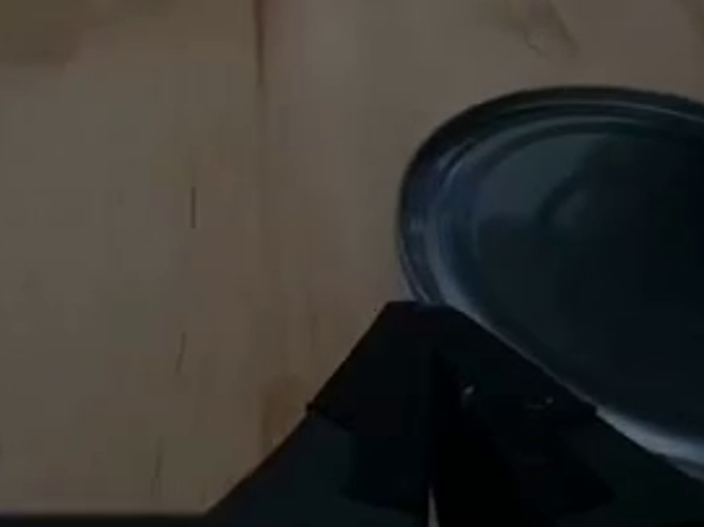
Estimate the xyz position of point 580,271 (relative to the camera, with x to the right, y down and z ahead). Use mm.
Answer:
(35, 1, 128)

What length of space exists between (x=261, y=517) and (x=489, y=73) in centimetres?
18.4

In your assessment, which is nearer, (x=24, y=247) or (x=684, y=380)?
(x=684, y=380)

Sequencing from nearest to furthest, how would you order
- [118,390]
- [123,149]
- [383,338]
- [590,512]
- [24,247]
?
[590,512]
[383,338]
[118,390]
[24,247]
[123,149]

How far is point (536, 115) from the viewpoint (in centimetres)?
14.1

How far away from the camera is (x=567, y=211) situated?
0.134 meters

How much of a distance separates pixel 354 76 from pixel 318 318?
0.281 ft

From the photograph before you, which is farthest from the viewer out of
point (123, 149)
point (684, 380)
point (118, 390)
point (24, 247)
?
point (123, 149)

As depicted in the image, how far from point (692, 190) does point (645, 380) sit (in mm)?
38

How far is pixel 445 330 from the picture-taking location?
0.097 metres

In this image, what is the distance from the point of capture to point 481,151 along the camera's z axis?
138 mm

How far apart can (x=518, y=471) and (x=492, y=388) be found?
1.5cm

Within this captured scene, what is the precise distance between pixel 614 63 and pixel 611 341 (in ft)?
0.444

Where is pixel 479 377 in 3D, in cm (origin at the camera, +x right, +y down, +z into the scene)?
(1.3, 1.1, 8.3)

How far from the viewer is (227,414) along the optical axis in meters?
0.138

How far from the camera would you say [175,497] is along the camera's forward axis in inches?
5.00

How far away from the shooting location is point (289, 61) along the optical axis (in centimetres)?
22.0

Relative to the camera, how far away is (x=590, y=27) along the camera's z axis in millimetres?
248

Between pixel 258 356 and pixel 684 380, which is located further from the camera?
pixel 258 356

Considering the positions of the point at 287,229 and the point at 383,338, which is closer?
the point at 383,338

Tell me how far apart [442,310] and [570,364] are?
0.023 m

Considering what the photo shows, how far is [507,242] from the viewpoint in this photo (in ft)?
0.427

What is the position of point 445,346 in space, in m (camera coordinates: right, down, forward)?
(0.010, 0.009, 0.092)
